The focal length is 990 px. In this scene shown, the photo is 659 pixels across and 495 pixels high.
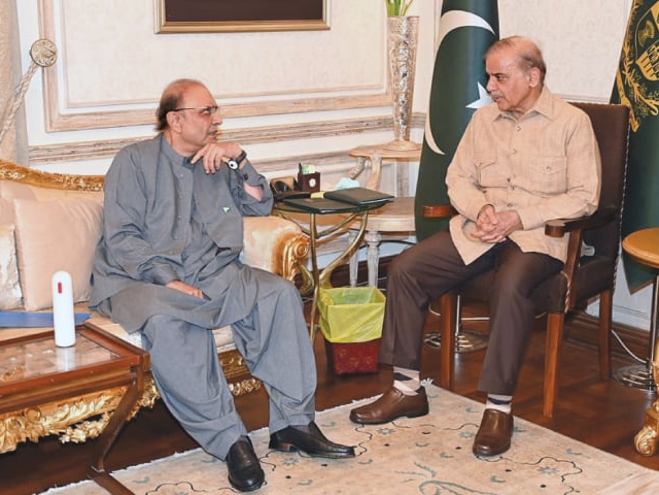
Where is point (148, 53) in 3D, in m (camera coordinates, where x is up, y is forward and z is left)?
(0.83, 4.22, 0.77)

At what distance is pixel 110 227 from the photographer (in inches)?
128

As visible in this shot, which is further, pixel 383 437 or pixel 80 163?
pixel 80 163

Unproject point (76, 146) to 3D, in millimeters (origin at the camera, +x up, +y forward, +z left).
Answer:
(411, 4055, 1034)

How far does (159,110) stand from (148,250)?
483 mm

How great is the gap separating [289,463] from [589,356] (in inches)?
64.5

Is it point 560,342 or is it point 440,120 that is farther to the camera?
point 440,120

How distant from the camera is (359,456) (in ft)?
10.6

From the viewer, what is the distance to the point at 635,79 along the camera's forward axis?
3813mm

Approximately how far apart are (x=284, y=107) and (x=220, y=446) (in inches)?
82.2

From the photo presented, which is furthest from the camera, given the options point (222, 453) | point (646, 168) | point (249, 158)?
point (249, 158)

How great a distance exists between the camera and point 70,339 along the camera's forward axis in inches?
110

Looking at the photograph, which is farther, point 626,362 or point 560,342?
point 626,362

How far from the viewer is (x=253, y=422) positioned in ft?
11.6

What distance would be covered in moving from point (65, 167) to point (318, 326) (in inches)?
48.3

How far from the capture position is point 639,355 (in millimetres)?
4188

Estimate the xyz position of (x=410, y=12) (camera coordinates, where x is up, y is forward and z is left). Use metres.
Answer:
(1.21, 5.12, -0.42)

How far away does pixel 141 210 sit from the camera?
130 inches

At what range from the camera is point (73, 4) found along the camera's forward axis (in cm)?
395

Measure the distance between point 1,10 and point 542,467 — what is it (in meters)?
2.49

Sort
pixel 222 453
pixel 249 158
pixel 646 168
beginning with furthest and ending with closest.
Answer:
pixel 249 158, pixel 646 168, pixel 222 453

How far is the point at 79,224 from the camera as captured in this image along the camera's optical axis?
11.2 ft

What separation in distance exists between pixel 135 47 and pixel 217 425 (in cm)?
185
